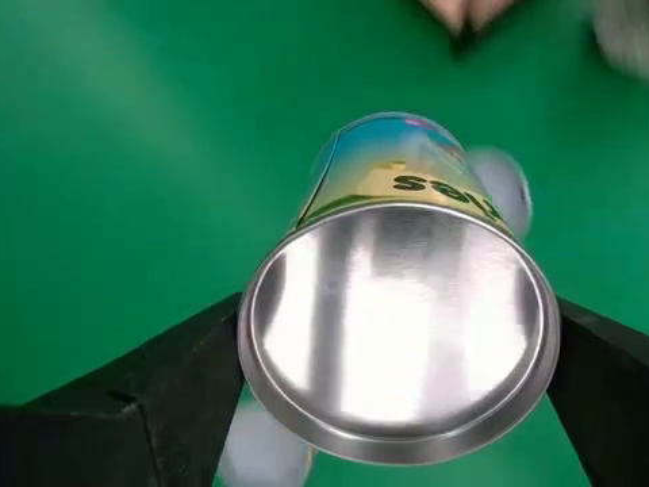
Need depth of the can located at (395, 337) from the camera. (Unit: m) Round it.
It's roughly 0.11m from the lens.
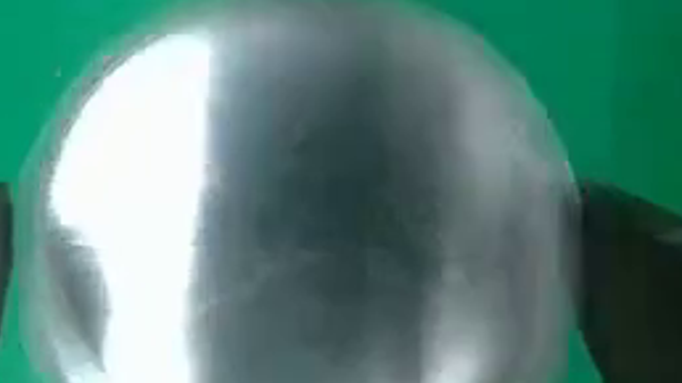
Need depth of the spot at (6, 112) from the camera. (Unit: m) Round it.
It's roughly 0.21m from the lens.
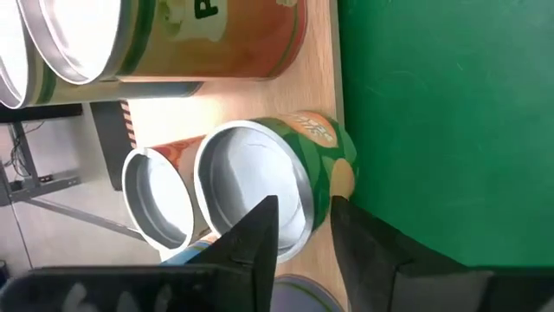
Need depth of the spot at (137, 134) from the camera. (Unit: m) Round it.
It's roughly 0.25m from the lens.
